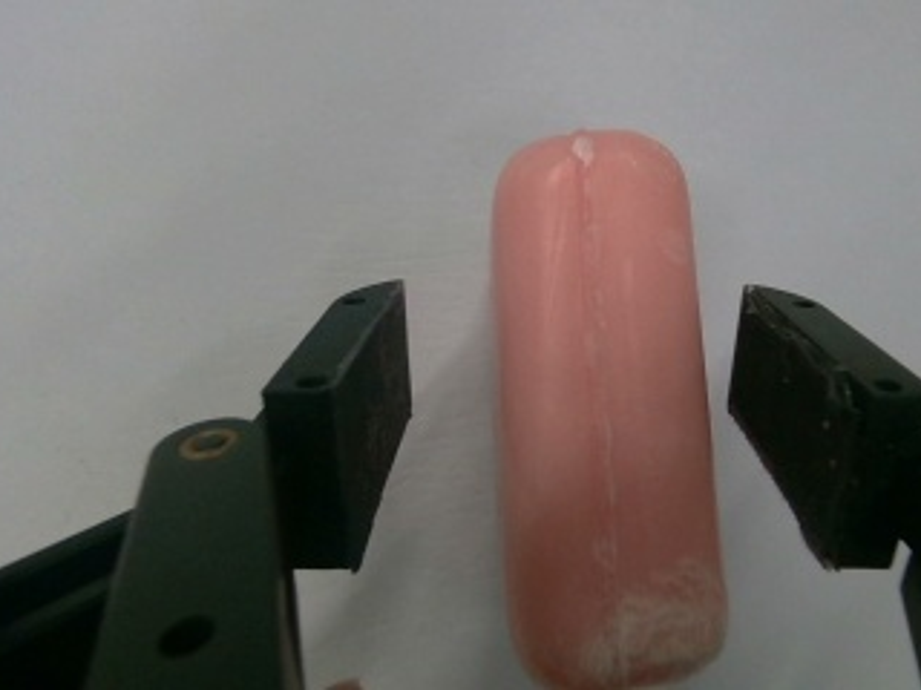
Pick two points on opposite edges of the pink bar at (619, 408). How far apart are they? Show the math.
Physical size ≈ 2.8 cm
Endpoints: (502, 418), (706, 401)
Size in pixels = √((706 − 502)² + (418 − 401)²) = 205 px
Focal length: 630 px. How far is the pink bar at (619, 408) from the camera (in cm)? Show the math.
Distance from the camera = focal length × physical size / size in pixels = 630 × 2.8 / 205 = 8.6 cm
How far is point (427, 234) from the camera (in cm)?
13.9
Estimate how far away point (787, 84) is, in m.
0.15
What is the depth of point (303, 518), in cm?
7.7
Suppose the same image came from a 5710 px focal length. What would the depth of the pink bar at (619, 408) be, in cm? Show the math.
Distance from the camera = focal length × physical size / size in pixels = 5710 × 2.8 / 205 = 78.0 cm
